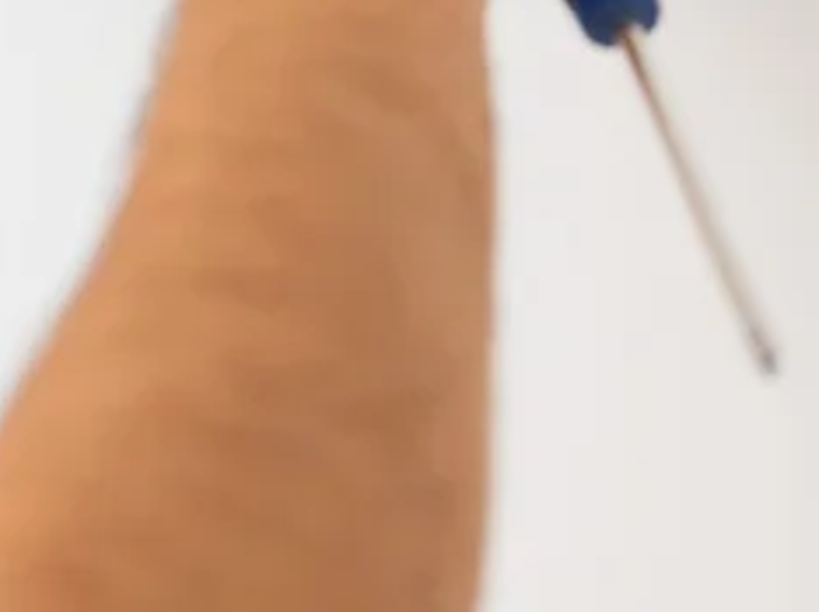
how far away is the screwdriver at pixel (x=628, y=22) from the screwdriver tip at pixel (x=701, y=211)
In mm, please. Digits only.
70
The screwdriver tip at pixel (x=701, y=211) — depth (mm)? Digits only.
1134
Range to the screwdriver at pixel (x=628, y=22) (mm)? Digits only.
1083
